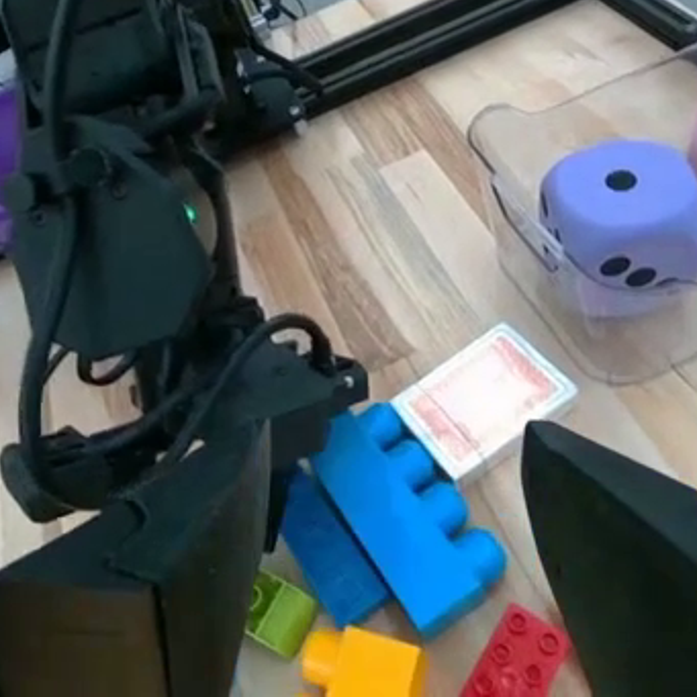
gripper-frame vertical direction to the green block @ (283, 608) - Down.
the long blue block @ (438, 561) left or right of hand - Right.
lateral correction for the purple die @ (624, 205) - 14.8 cm to the right.
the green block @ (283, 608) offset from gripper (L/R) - 3.9 cm to the left.
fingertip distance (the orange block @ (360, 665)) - 24.9 cm.
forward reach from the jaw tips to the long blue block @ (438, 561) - 17.7 cm.
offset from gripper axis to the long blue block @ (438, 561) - 4.0 cm to the right and 17.0 cm down.
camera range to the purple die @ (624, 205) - 36.6 cm.
